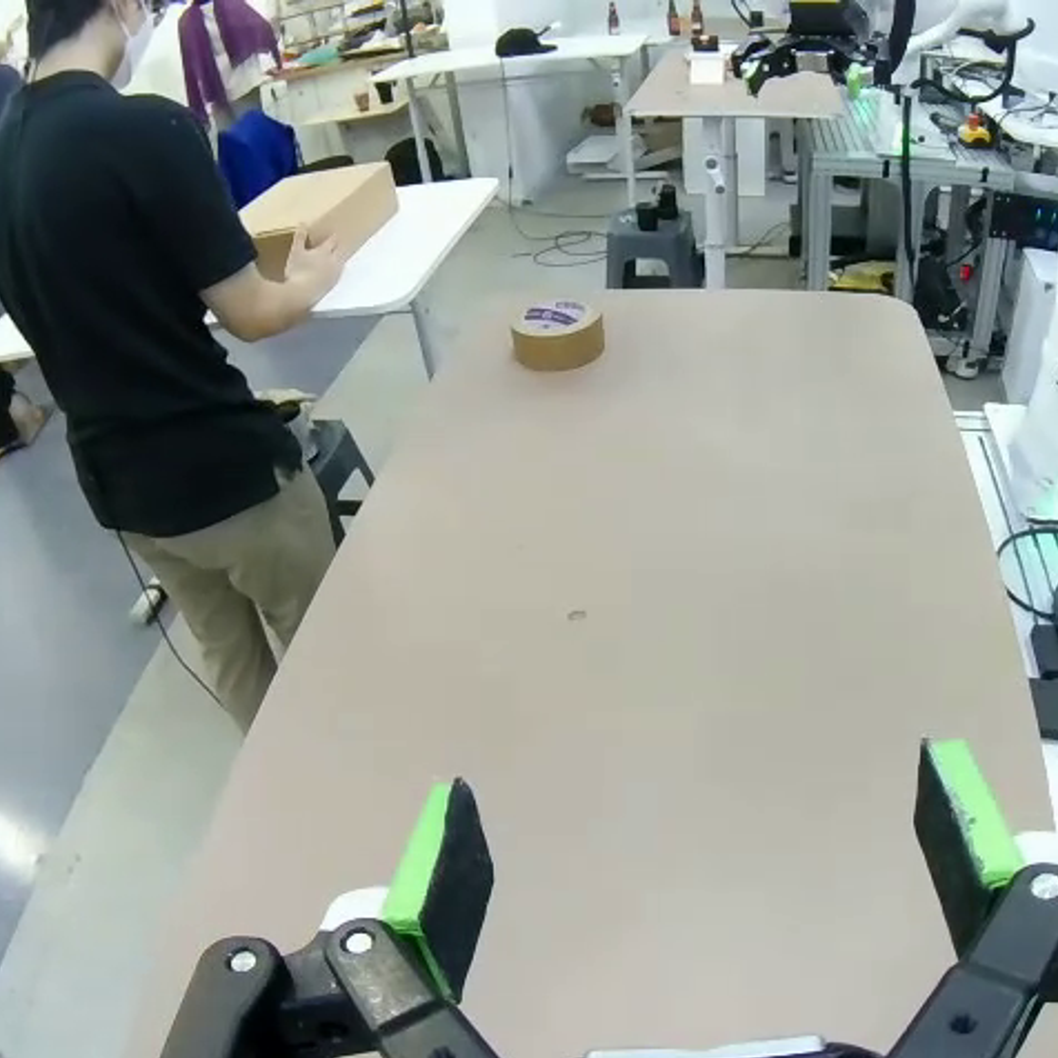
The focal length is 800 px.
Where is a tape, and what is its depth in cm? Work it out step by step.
Location: (556, 334)
Endpoints: (512, 335), (603, 335)
Size in pixels = 603 − 512 = 91 px
Physical size ≈ 10.6 cm
Distance from the camera = focal length × physical size / size in pixels = 800 × 10.6 / 91 = 93.2 cm
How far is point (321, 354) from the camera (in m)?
2.928
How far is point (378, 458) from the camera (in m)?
2.387
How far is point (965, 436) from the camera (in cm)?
101.6
